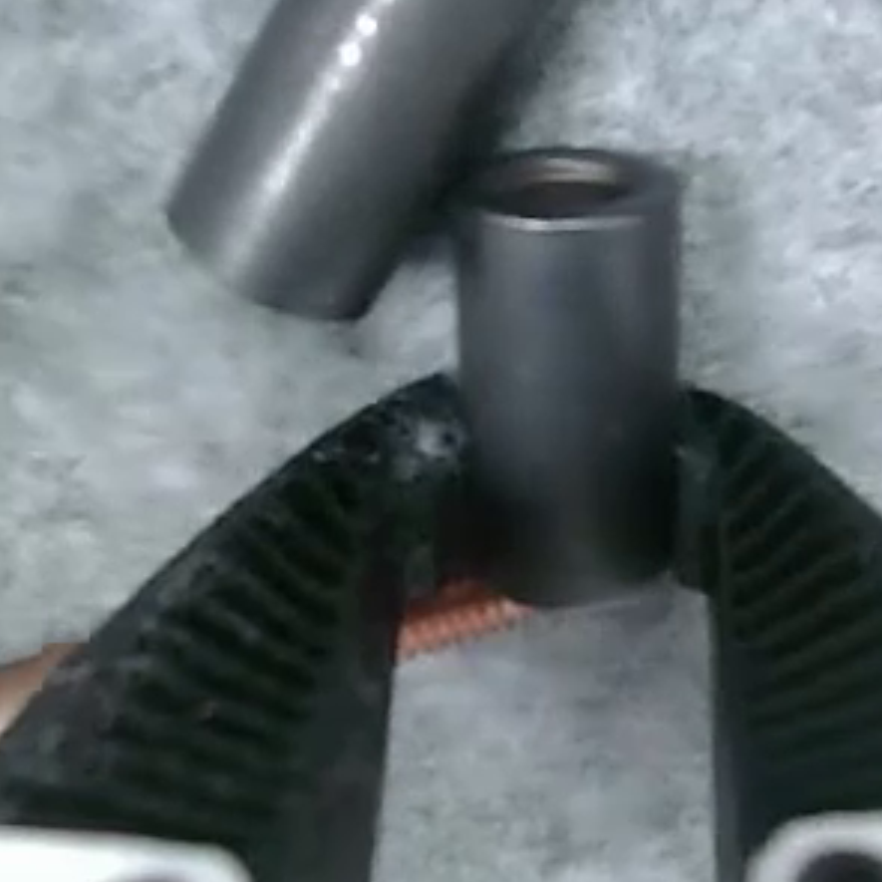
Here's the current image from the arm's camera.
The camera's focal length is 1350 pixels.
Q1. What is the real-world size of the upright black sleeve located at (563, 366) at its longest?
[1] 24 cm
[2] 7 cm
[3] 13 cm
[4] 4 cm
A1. 4

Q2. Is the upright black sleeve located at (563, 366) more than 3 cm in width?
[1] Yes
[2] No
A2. 2

